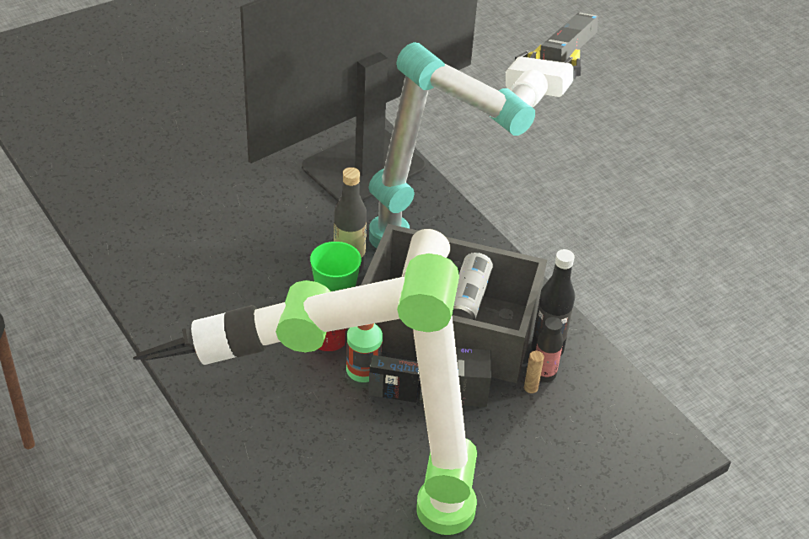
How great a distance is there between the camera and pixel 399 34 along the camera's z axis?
2410 mm

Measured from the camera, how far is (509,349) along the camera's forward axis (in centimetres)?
213.3

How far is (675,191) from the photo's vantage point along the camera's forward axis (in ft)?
12.79

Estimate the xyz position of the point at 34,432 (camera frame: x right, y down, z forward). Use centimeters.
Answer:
(-92.7, 40.9, 311.5)

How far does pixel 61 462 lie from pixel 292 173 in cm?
103.3

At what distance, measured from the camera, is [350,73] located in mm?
2387

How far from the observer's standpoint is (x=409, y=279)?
163.6 cm

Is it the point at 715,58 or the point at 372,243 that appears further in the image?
the point at 715,58

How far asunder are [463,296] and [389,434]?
273mm

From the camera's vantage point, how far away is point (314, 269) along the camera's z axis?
7.285 feet

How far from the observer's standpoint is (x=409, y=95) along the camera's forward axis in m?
2.20

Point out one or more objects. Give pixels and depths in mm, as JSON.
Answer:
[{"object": "cylinder", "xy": [533, 371], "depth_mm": 2132}, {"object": "monitor", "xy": [340, 74], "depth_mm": 2368}]

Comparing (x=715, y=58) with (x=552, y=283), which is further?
(x=715, y=58)

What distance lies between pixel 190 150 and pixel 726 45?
100.31 inches

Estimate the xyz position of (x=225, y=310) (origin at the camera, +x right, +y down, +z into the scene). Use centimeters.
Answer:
(-32.9, 7.5, 228.0)

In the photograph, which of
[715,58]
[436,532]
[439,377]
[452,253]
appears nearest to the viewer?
[439,377]

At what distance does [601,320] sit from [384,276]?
1319 mm

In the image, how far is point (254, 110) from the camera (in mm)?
2275
